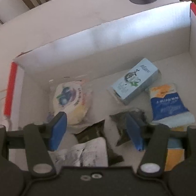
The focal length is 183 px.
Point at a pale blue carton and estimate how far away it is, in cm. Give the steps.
Location: (134, 83)
Opposite edges: (117, 97), (155, 65)
Apparent size = sqrt((155 - 117)^2 + (97 - 65)^2) = 50 px
Real size ≈ 7.3 cm
Depth = focal length * real size / apparent size = 183 * 7.3 / 50 = 26.7 cm
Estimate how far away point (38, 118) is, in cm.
27.9
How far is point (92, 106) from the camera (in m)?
0.296
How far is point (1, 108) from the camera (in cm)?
37.4
